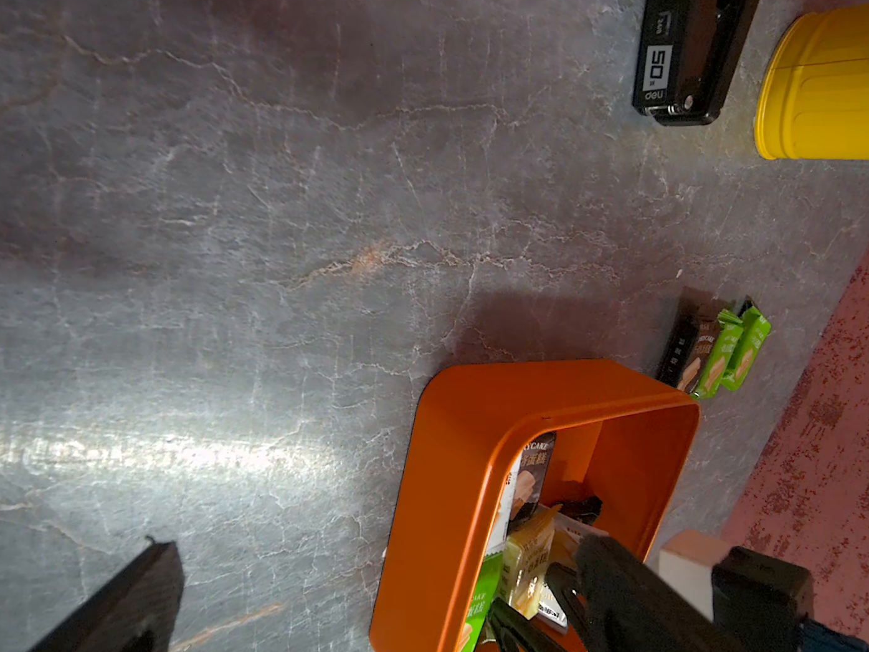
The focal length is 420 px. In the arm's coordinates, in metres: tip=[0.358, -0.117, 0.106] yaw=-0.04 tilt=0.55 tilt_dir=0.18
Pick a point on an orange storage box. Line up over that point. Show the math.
Orange storage box: at (575, 407)
Where the gripper would land: (262, 382)
Gap right in the picture ≈ 0.133 m
Gap up in the picture ≈ -0.027 m
Picture right, in the arm's axes = (cos(yaw), sin(yaw)) = (cos(-0.04), sin(-0.04)) = (0.999, -0.040)
Picture up, in the arm's axes = (-sin(yaw), cos(yaw)) = (0.040, 0.999)
Move = gap right × picture right + gap up × picture up = 0.133 × (0.999, -0.040) + (-0.027) × (0.040, 0.999) = (0.132, -0.032) m
New position = tip + move = (0.358, -0.117) + (0.132, -0.032) = (0.490, -0.149) m
Length of the move = √(0.132² + (-0.032)²) = 0.136 m
Lined up before moving (within 0.02 m)? 0.136 ≥ 0.02, so no
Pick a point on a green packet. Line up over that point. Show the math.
Green packet: at (729, 321)
Where the gripper would land: (262, 382)
Gap right in the picture ≈ 0.402 m
Gap up in the picture ≈ -0.048 m, after correcting for the viewing angle (in raw pixels, the point is above the landing spot)
Picture right, in the arm's axes = (cos(yaw), sin(yaw)) = (cos(-0.04), sin(-0.04)) = (0.999, -0.040)
Picture up, in the arm's axes = (-sin(yaw), cos(yaw)) = (0.040, 0.999)
Move = gap right × picture right + gap up × picture up = 0.402 × (0.999, -0.040) + (-0.048) × (0.040, 0.999) = (0.400, -0.064) m
New position = tip + move = (0.358, -0.117) + (0.400, -0.064) = (0.758, -0.181) m
Length of the move = √(0.400² + (-0.064)²) = 0.405 m
Lined up before moving (within 0.02 m)? 0.405 ≥ 0.02, so no
